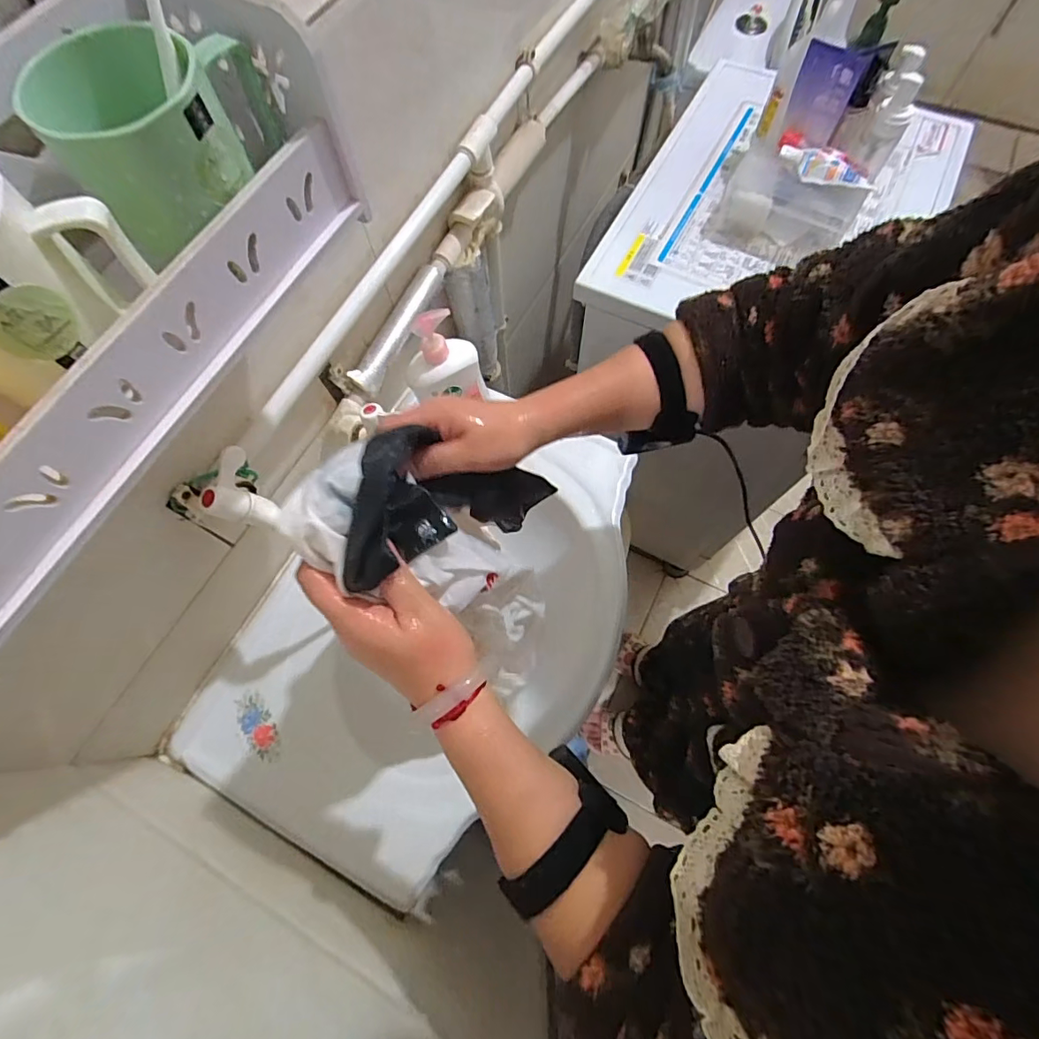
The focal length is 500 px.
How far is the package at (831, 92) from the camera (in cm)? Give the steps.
Edges: (850, 46), (811, 146)
Physical span ≈ 14.0 cm
Span in pixels = √((850 − 811)² + (146 − 46)²) = 107 px
Distance = focal length × physical span / span in pixels = 500 × 14.0 / 107 = 65.4 cm
